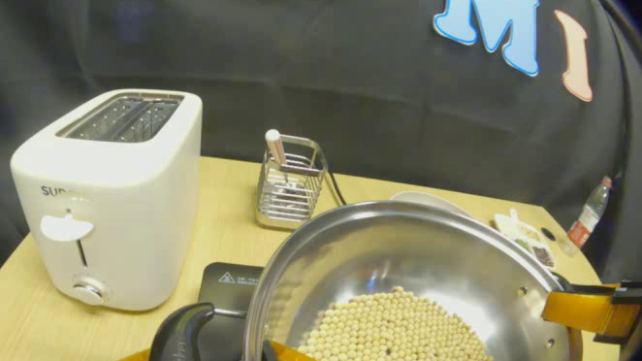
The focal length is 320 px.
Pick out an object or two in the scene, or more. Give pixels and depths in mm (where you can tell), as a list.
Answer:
- wire rack (291,181)
- white toaster (112,197): 161 mm
- steel pot (432,266): 276 mm
- black induction cooktop (227,285): 243 mm

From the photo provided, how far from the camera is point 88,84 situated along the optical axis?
16.40 inches

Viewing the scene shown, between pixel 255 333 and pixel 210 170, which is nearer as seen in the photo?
pixel 255 333

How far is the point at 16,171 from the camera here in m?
0.132

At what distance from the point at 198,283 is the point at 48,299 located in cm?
16.7

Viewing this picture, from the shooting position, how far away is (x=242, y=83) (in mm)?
511

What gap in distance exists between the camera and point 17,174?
133 mm

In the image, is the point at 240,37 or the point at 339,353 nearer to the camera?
the point at 339,353

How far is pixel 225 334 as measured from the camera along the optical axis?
0.194 meters

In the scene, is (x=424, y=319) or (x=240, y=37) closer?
(x=424, y=319)

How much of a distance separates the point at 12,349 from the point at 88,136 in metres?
0.246

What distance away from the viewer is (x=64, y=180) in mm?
145

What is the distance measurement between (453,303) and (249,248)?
253 millimetres

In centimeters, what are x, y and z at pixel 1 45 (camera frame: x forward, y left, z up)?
(28.7, 54.8, 31.6)

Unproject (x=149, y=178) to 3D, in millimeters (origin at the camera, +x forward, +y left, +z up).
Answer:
(175, 108, 3)

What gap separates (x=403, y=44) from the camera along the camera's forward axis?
54.7cm

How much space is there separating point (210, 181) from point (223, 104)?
16.4 centimetres

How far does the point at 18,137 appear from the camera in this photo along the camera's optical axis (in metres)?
0.397
